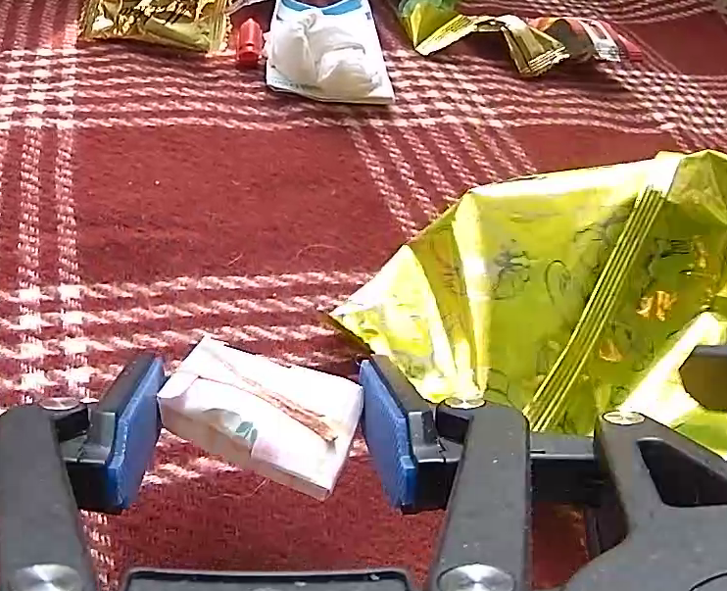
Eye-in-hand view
(1) Find the distance between the spot at pixel <371, 73> and the camera.
A) 0.61 meters
B) 0.32 meters
C) 0.17 meters
Solution: B
(2) Find the distance between the spot at pixel <566, 77> and the camera.
A) 0.67 meters
B) 0.25 meters
C) 0.41 meters
D) 0.15 meters
Solution: C
(3) Find the distance between the spot at pixel <644, 387> and the camera.
A) 0.20 meters
B) 1.08 meters
C) 0.35 meters
D) 0.61 meters
Solution: A
(4) Find the distance between the spot at pixel <613, 72> and the camera.
A) 0.70 meters
B) 0.44 meters
Solution: B
(5) Find the distance between the spot at pixel <232, 107> and the camera.
A) 0.52 meters
B) 0.31 meters
Solution: B
(6) Find the distance between the spot at pixel <470, 541> and the camera.
A) 0.07 meters
B) 0.10 meters
Solution: A
(7) If you measured straight from the spot at pixel <371, 73> to the spot at pixel <613, 72> with a ruler, what would you get?
A) 0.20 meters
B) 0.06 meters
C) 0.11 meters
D) 0.37 meters
Solution: A
